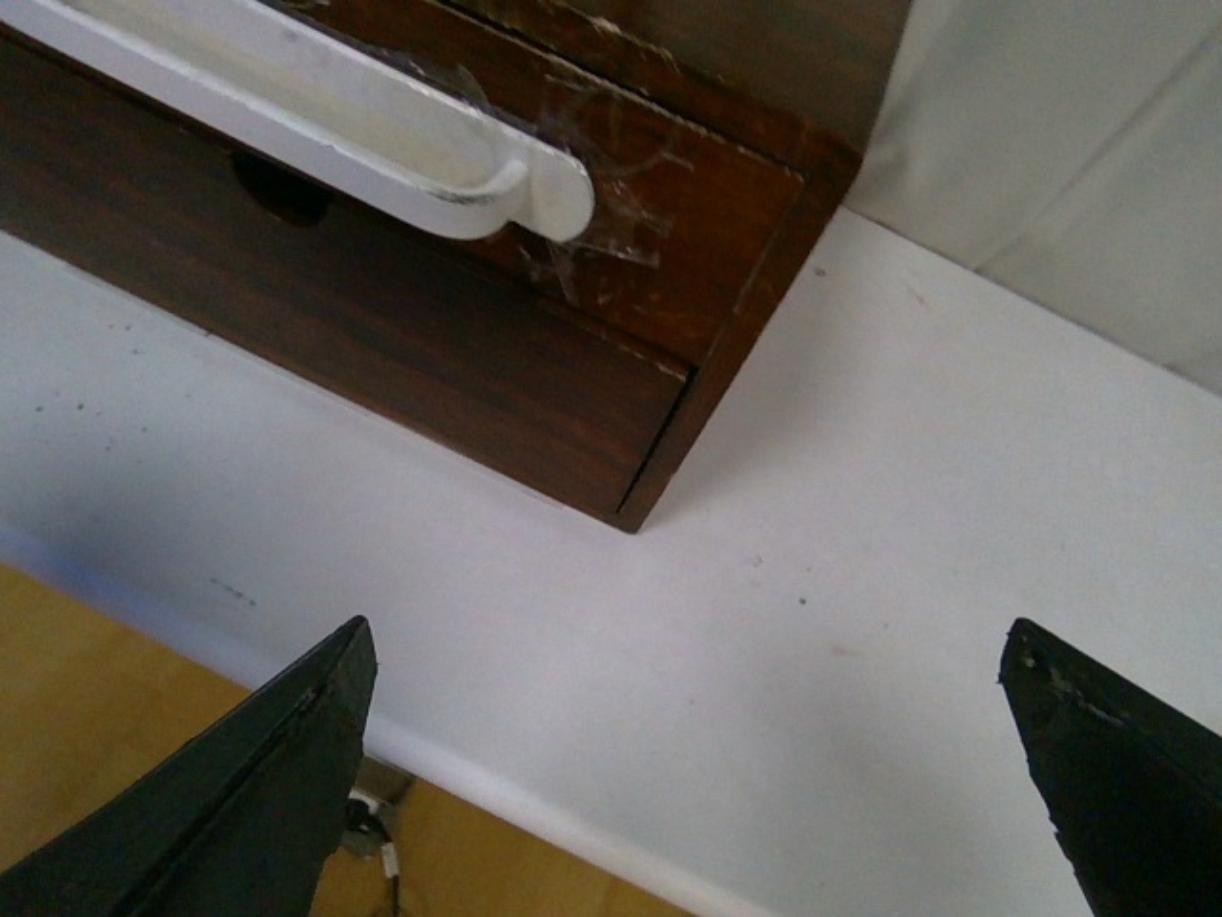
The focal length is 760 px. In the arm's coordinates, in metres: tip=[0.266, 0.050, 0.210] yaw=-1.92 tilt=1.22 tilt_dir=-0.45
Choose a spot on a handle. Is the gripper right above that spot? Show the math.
Handle: pixel (243, 67)
Going straight down, the gripper lands at: (462, 913)
Offset right in the image ≈ -0.113 m
Offset up in the image ≈ 0.187 m
Image right, in the arm's axes = (cos(yaw), sin(yaw)) = (cos(-1.92), sin(-1.92)) = (-0.342, -0.940)
Image up, in the arm's axes = (-sin(yaw), cos(yaw)) = (0.940, -0.342)
Move = offset right × image right + offset up × image up = -0.113 × (-0.342, -0.940) + 0.187 × (0.940, -0.342) = (0.214, 0.042) m
Goal = tip + move = (0.266, 0.050) + (0.214, 0.042) = (0.480, 0.092) m
Distance to move = √(0.214² + 0.042²) = 0.218 m
Lined up (within 0.02 m)? 0.218 ≥ 0.02, so no
